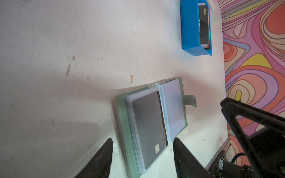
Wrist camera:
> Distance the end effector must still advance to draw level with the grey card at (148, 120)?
4.2 cm.
